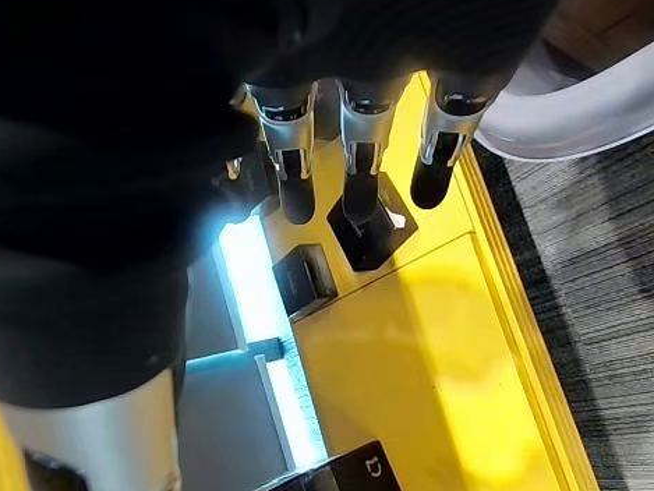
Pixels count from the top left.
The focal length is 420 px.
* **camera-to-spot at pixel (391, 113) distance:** 0.145m
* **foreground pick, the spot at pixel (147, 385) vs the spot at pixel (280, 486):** the spot at pixel (147, 385)
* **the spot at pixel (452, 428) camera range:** 0.497m
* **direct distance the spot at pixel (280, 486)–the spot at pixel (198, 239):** 0.575m
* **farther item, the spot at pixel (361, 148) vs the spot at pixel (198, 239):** the spot at pixel (361, 148)
